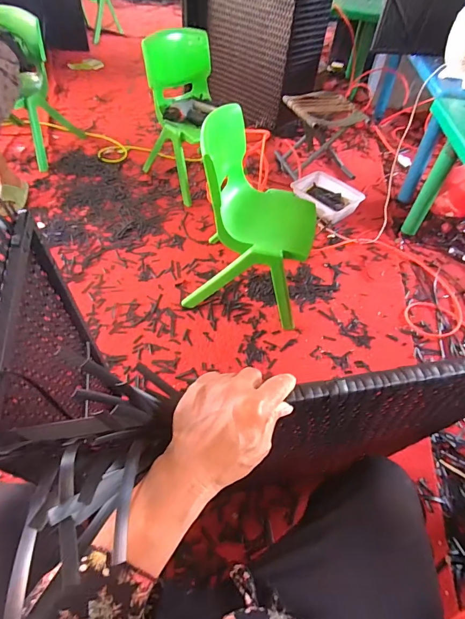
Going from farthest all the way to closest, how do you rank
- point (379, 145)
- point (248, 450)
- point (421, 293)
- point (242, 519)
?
point (379, 145) → point (421, 293) → point (242, 519) → point (248, 450)

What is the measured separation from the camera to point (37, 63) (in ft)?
5.196

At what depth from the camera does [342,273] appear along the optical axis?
4.486ft

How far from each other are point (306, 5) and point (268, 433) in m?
2.431

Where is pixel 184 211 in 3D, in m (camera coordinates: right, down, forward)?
(-0.207, -0.429, 1.560)

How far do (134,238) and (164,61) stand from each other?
0.703 metres

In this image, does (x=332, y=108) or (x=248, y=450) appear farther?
(x=332, y=108)

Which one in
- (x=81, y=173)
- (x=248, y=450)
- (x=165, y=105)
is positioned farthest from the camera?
(x=81, y=173)

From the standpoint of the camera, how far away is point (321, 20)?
196.8 centimetres

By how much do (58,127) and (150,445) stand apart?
2.217 metres

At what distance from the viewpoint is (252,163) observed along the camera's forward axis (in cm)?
170.0

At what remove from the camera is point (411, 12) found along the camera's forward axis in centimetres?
149.9

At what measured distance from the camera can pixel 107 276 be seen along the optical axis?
4.189 ft

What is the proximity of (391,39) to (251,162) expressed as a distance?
0.792m

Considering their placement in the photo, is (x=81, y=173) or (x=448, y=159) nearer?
(x=448, y=159)

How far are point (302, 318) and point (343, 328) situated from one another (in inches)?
5.59

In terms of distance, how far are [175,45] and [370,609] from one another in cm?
170.7

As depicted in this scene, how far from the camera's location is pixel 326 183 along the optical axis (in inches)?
67.73

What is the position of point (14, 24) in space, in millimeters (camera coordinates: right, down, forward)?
(-881, -1151, 1446)

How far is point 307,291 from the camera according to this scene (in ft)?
4.235

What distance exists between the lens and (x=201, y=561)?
0.759 metres

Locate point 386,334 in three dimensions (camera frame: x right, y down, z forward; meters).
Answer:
(0.513, 0.083, 1.194)

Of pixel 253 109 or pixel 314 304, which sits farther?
pixel 253 109
